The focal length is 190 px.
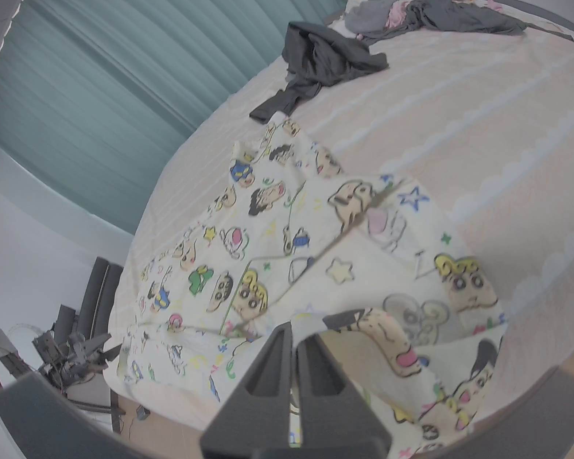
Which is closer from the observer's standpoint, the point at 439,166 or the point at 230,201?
the point at 439,166

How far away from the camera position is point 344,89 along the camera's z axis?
0.28 metres

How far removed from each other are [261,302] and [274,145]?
23.4 cm

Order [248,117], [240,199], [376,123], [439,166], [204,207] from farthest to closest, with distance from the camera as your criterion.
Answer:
[248,117] → [204,207] → [240,199] → [376,123] → [439,166]

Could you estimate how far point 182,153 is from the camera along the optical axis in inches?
40.06

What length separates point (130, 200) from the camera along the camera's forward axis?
1733mm

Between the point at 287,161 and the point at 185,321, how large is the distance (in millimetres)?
262

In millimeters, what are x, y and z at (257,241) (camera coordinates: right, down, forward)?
(-34, 14, 220)

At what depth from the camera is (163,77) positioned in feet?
3.23

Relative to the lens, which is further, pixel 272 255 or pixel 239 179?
pixel 239 179

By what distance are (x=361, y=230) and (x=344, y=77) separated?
12.71 inches

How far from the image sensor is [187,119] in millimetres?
1281

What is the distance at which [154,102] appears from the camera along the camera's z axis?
110.1cm

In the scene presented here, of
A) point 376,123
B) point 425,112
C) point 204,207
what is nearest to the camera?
point 425,112

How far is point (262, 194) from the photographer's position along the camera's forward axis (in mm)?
259

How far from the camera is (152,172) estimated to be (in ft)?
5.13

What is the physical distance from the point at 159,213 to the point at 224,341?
2.239ft

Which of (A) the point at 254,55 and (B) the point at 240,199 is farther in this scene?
(A) the point at 254,55

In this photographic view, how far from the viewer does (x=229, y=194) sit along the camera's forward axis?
28.8 cm

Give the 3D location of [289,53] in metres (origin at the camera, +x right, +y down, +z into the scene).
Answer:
(0.003, -0.377, 0.309)

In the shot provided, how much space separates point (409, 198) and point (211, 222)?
0.27 metres

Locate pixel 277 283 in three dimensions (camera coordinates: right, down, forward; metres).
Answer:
(-0.009, 0.049, 0.170)

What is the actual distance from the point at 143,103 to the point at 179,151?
23.49 inches
